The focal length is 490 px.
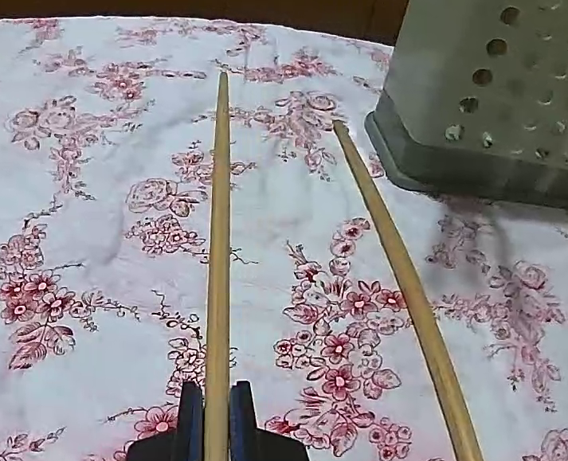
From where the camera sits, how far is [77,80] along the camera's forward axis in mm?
229

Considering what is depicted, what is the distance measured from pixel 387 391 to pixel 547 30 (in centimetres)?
14.9

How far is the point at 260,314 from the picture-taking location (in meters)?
0.153

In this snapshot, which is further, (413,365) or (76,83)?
(76,83)

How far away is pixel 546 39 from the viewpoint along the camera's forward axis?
0.166m

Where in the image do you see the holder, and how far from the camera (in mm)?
(536, 69), 178 mm

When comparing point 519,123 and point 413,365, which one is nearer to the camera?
point 413,365

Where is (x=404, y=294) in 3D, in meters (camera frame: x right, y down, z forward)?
(0.043, 0.022, 0.170)

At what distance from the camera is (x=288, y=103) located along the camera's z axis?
246 mm

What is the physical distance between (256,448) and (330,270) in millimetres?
90

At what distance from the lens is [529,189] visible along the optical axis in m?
0.231

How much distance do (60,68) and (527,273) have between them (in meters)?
0.252

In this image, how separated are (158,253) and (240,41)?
18.0 cm

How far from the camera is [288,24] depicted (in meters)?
1.348

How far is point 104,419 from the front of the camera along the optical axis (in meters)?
0.117

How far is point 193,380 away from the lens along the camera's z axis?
0.431ft

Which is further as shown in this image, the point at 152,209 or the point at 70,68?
the point at 70,68

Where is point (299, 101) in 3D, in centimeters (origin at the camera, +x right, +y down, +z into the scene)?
(0.9, -6.6, 24.7)
